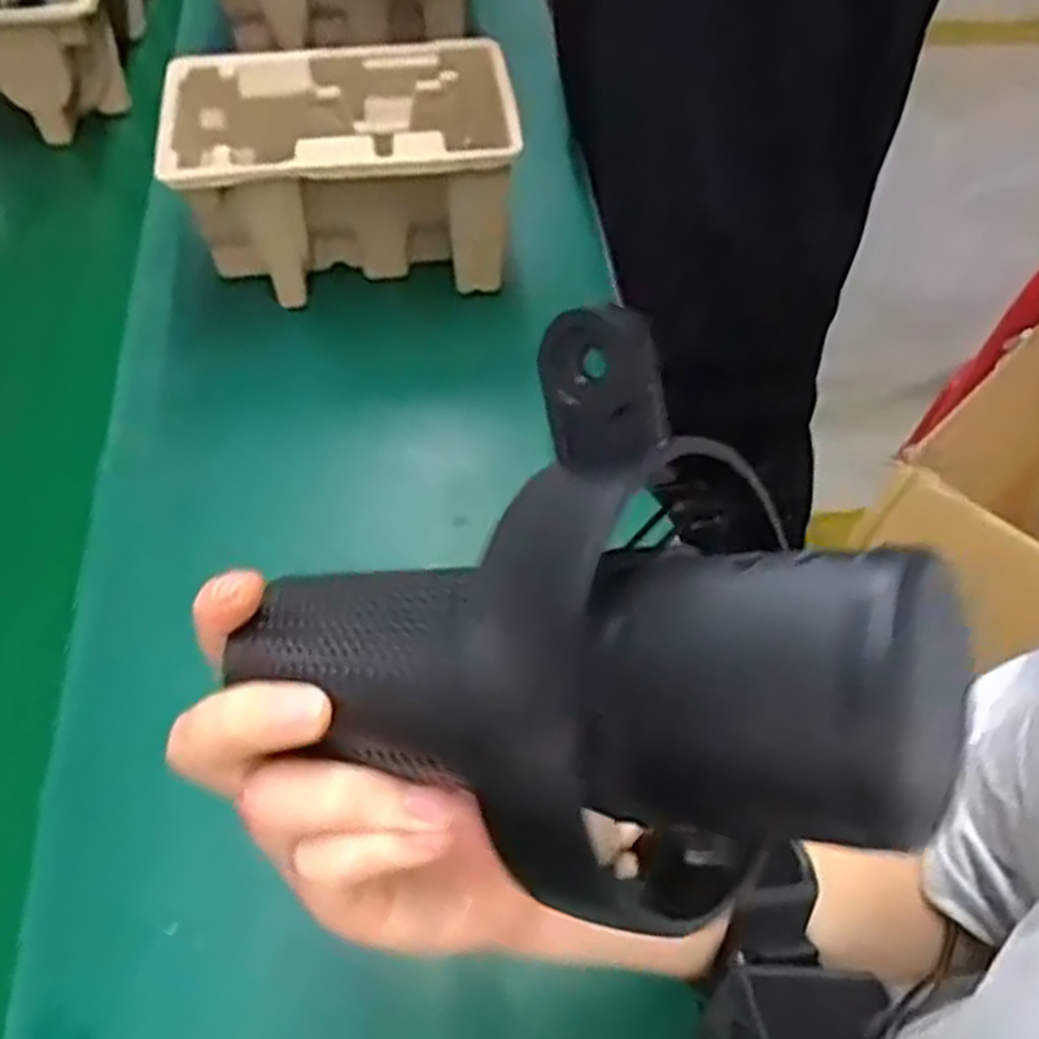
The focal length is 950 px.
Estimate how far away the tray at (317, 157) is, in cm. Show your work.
Endpoints: (154, 157), (519, 155)
Real size ≈ 25.2 cm
Size in pixels = √((519 − 154)² + (157 − 155)²) = 365 px
Depth = focal length × real size ÷ size in pixels = 950 × 25.2 ÷ 365 = 65.6 cm
